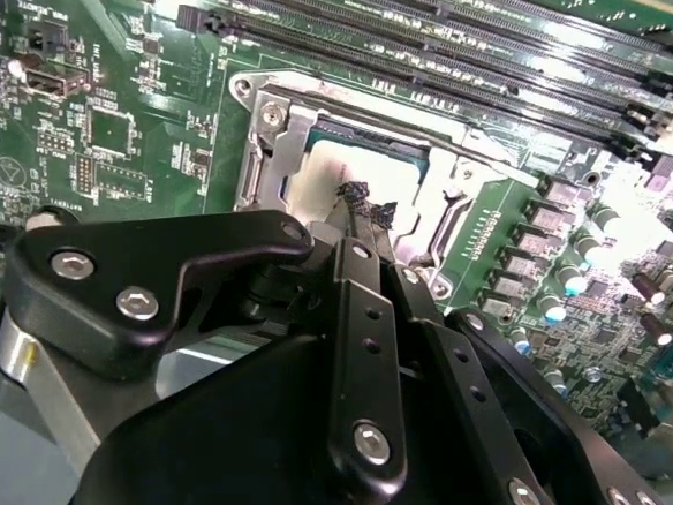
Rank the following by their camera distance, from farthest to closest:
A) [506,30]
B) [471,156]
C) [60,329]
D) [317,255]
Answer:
[471,156] → [506,30] → [317,255] → [60,329]

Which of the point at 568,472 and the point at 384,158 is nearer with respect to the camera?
the point at 568,472

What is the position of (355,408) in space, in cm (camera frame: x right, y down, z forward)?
(0.3, 2.3, 6.6)

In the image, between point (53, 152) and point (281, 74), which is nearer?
point (281, 74)

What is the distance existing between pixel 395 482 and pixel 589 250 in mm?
141

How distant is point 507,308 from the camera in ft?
0.633

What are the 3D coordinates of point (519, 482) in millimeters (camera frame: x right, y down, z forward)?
(27, 34, 67)

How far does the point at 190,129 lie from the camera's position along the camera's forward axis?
162 millimetres

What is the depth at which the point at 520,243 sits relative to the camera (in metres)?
0.170

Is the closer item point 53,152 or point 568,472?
point 568,472

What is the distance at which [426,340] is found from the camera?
0.096 meters

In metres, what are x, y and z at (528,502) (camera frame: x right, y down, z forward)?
(0.027, 0.035, 0.065)

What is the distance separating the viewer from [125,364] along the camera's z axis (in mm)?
68

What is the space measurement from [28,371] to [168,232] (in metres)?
0.034

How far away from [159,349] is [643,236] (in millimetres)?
177

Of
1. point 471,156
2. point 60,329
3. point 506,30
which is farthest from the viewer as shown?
point 471,156

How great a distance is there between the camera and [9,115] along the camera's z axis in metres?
0.164

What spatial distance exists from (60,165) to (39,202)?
0.021m

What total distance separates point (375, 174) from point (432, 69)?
0.038 m

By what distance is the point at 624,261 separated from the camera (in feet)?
0.587

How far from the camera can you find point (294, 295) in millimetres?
111

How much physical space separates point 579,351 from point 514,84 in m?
0.123

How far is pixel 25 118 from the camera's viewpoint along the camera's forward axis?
164mm
